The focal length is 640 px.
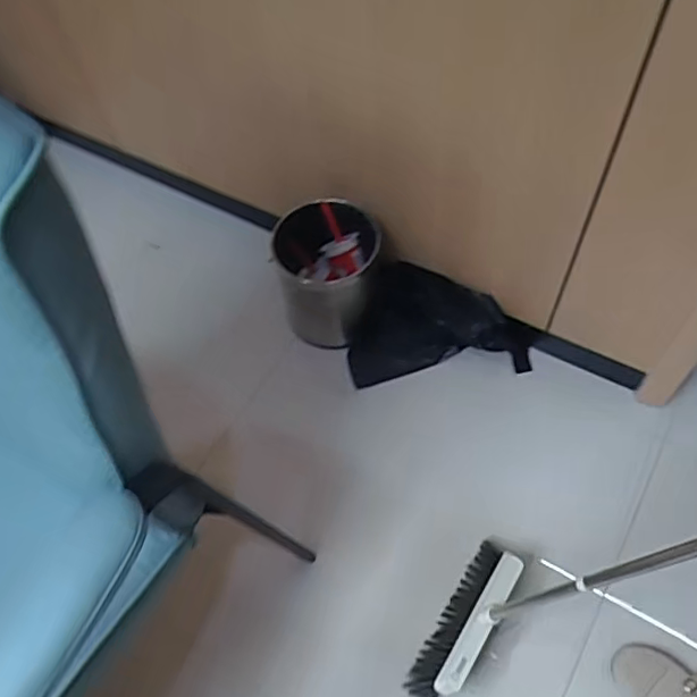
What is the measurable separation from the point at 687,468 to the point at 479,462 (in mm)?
434

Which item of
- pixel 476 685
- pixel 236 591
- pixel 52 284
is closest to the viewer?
pixel 52 284

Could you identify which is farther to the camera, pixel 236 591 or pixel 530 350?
pixel 530 350

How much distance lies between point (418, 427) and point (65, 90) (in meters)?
1.390

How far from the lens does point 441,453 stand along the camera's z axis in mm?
1436

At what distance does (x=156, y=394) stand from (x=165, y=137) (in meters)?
0.868

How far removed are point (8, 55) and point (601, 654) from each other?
6.761 ft

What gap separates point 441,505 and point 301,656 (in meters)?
0.415

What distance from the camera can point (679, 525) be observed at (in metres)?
1.340

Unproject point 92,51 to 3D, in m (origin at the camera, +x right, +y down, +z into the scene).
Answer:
(-0.660, -0.766, 1.652)

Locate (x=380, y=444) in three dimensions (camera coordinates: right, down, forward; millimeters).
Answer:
(73, 217, 1447)

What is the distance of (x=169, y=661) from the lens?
1177 mm

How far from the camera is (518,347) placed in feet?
4.826

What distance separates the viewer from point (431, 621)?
49.70 inches

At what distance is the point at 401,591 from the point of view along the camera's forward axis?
1.304 metres

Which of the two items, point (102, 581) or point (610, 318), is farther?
point (610, 318)

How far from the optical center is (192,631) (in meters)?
1.206

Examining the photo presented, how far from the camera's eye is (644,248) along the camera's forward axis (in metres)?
1.201

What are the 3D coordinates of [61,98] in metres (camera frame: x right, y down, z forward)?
(-0.844, -0.737, 1.885)

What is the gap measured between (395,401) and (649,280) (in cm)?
58.8

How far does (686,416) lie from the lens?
4.625 feet

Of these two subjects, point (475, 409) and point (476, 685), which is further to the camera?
point (475, 409)

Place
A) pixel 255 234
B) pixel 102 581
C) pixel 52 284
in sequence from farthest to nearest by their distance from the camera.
pixel 255 234
pixel 102 581
pixel 52 284
